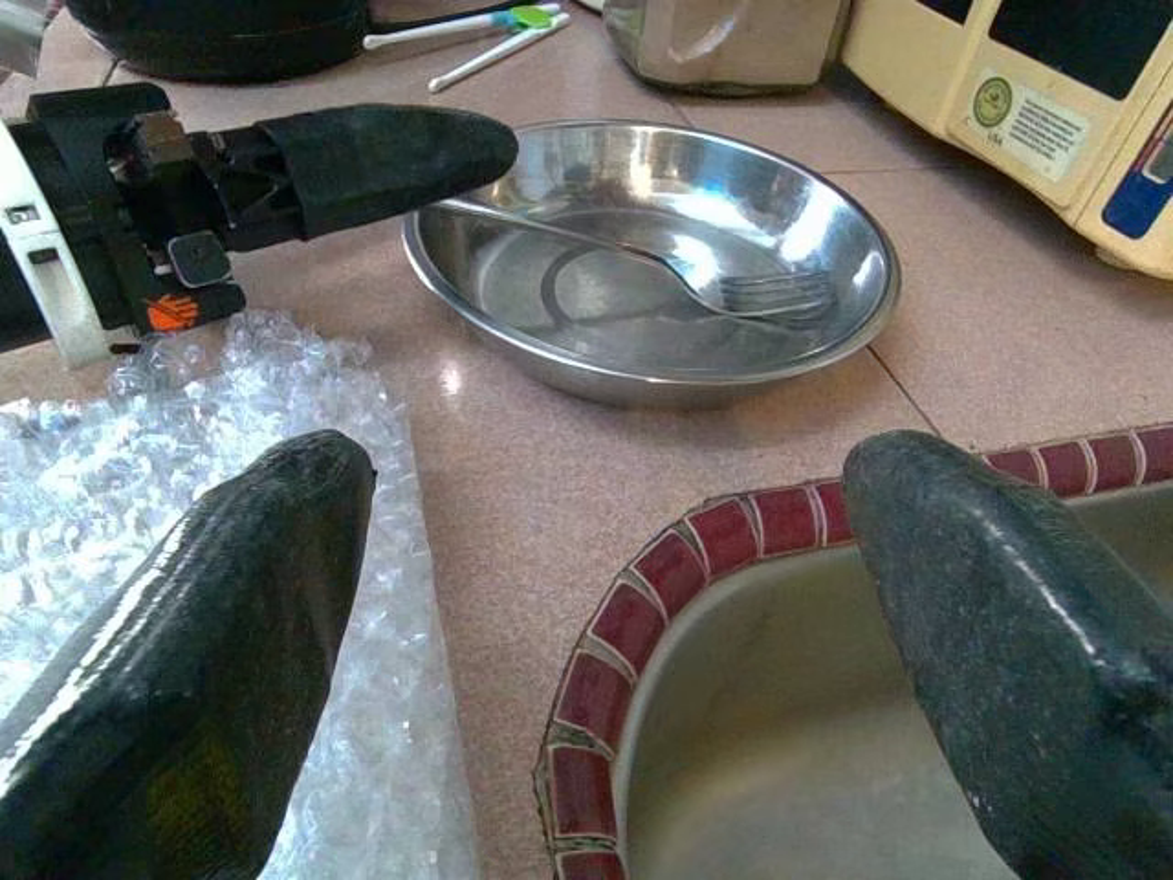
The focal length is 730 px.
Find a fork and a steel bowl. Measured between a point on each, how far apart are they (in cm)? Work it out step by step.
Fork: at (779, 294), depth: about 27.1 cm
Steel bowl: at (596, 321), depth: about 25.7 cm
Offset in the image plane: about 7.0 cm
Depth offset = 27.1 - 25.7 = 1.4 cm
Distance = sqrt(offset in the image plane^2 + depth offset^2) = sqrt(7.0^2 + 1.4^2) = 7.1 cm
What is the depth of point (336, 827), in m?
0.101
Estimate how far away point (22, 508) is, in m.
0.153
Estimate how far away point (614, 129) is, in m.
0.293
